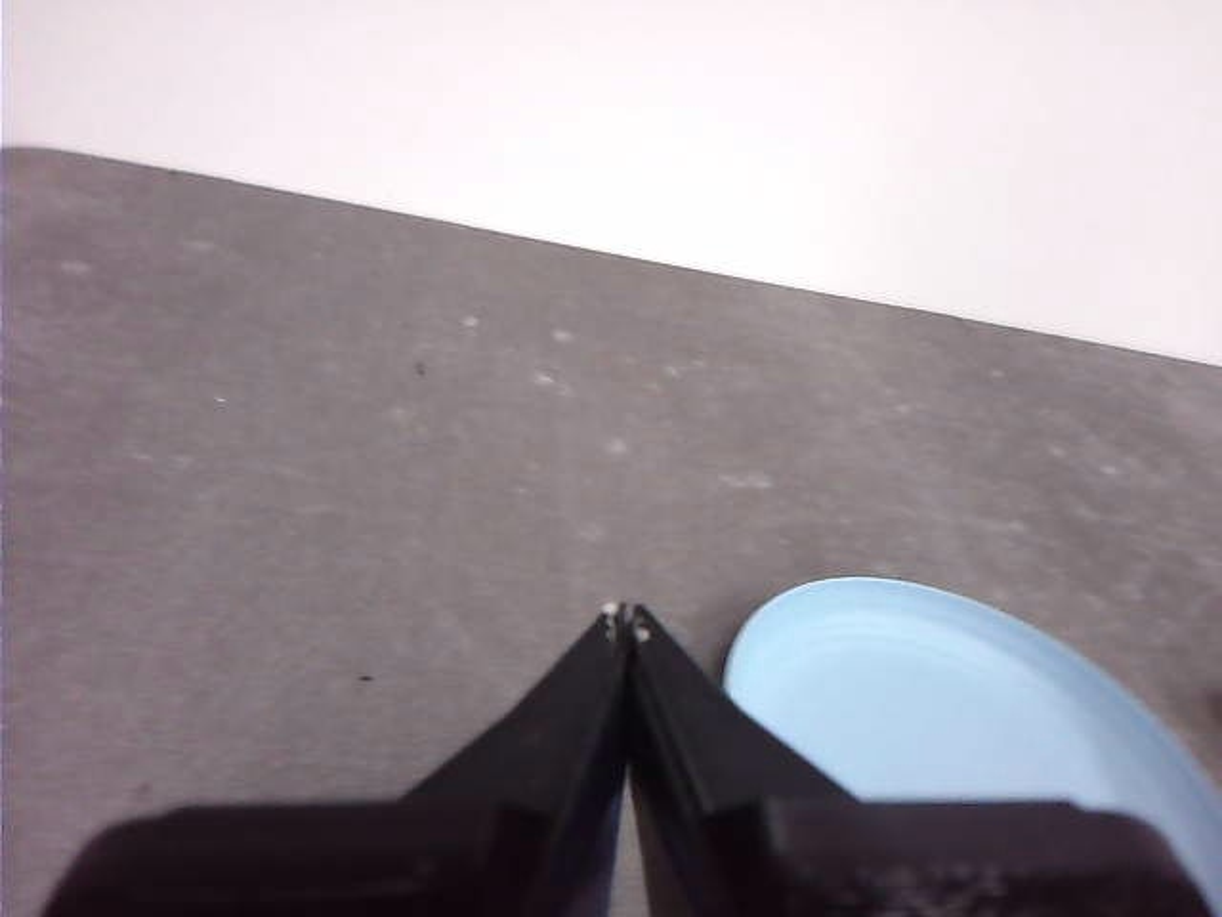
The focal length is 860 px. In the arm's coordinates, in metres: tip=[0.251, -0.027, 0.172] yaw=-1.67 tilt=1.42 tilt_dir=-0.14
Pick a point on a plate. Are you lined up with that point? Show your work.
Plate: pixel (934, 696)
Going straight down, the gripper lands: below the image
Offset right in the image: about 0.177 m
Offset up in the image: about 0.179 m
Image right, in the arm's axes = (cos(yaw), sin(yaw)) = (cos(-1.67), sin(-1.67)) = (-0.099, -0.995)
Image up, in the arm's axes = (-sin(yaw), cos(yaw)) = (0.995, -0.099)
Move = offset right * image right + offset up * image up = 0.177 * (-0.099, -0.995) + 0.179 * (0.995, -0.099) = (0.161, -0.194) m
Target = tip + move = (0.251, -0.027) + (0.161, -0.194) = (0.412, -0.221) m
Distance to move = sqrt(0.161^2 + (-0.194)^2) = 0.252 m
Lined up (within 0.02 m)? 0.252 >= 0.02, so no
